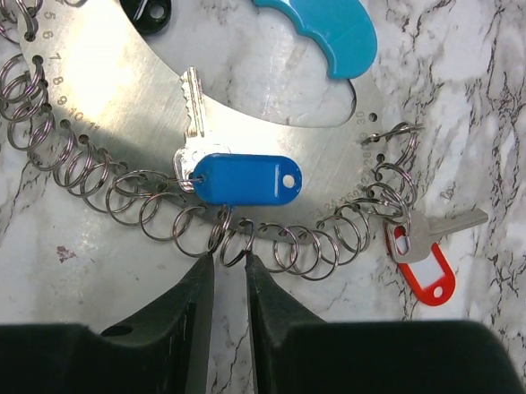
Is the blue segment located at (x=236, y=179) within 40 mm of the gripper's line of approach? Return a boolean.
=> true
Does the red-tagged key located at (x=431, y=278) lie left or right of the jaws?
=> right
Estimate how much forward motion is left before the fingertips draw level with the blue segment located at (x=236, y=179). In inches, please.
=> 1.2 in
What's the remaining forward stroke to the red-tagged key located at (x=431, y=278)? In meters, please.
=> 0.007 m
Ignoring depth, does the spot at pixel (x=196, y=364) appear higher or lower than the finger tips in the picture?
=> lower
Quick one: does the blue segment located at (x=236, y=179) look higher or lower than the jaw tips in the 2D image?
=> higher
